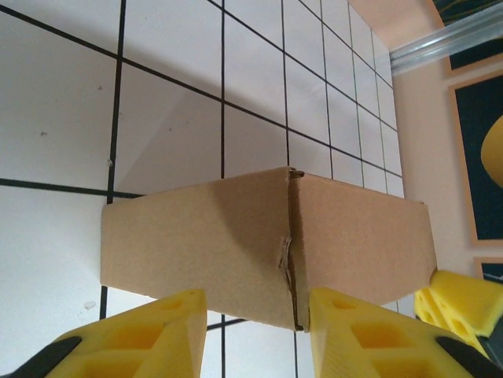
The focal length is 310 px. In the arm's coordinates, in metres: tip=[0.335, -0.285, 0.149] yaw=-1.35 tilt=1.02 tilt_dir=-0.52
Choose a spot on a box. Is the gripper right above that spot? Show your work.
Box: pixel (255, 239)
Where the gripper would land: (80, 281)
Offset right in the image: about 0.008 m
Offset up in the image: about 0.020 m
Image right, in the arm's axes = (cos(yaw), sin(yaw)) = (cos(-1.35), sin(-1.35)) = (0.219, -0.976)
Image up, in the arm's axes = (-sin(yaw), cos(yaw)) = (0.976, 0.219)
Move = offset right * image right + offset up * image up = 0.008 * (0.219, -0.976) + 0.020 * (0.976, 0.219) = (0.021, -0.003) m
Target = tip + move = (0.335, -0.285) + (0.021, -0.003) = (0.356, -0.288) m
Length of the move = sqrt(0.021^2 + (-0.003)^2) = 0.021 m
Lined up (within 0.02 m)? 0.021 >= 0.02, so no
